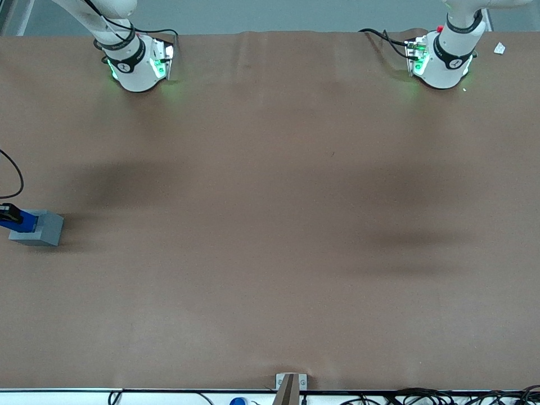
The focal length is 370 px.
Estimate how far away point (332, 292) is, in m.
1.038
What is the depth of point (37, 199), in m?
1.160
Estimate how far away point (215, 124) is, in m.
1.243
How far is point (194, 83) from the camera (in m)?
1.305
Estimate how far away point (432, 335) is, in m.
0.994
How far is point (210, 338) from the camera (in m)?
1.007
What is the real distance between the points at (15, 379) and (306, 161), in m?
1.003
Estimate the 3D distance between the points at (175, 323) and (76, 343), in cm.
26.8
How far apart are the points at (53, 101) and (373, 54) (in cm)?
113.8
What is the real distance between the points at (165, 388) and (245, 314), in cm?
27.4
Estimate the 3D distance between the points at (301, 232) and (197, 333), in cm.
40.3
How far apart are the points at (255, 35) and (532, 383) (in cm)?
137.5
